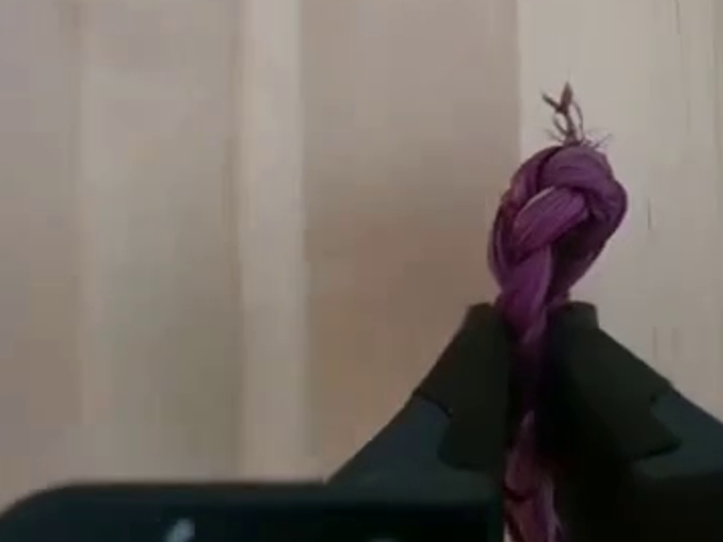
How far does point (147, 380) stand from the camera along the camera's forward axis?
0.448 feet

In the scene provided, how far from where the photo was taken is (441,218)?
135mm

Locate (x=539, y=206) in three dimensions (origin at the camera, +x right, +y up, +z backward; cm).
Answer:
(2.8, 1.0, -9.9)

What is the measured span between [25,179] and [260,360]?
0.189ft

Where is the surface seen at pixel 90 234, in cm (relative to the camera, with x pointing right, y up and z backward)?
(-5.2, 0.7, -13.6)

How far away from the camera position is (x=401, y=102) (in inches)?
5.30

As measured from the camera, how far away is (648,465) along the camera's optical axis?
59 mm

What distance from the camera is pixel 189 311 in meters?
0.136

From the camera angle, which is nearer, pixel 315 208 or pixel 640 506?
pixel 640 506

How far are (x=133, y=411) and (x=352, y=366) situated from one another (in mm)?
43

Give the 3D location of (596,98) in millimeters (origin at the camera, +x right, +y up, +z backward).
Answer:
(50, 37, -133)

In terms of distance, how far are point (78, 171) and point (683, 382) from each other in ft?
0.432

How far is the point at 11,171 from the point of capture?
0.447 feet

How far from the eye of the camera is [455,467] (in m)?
0.061

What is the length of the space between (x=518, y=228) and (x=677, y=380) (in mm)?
64

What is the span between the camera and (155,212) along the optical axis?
136 mm

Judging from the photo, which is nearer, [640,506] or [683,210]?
[640,506]

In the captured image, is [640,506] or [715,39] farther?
[715,39]

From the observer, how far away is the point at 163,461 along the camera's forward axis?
13.7 cm

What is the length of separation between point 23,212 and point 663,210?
0.130 m

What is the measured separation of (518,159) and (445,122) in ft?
0.056
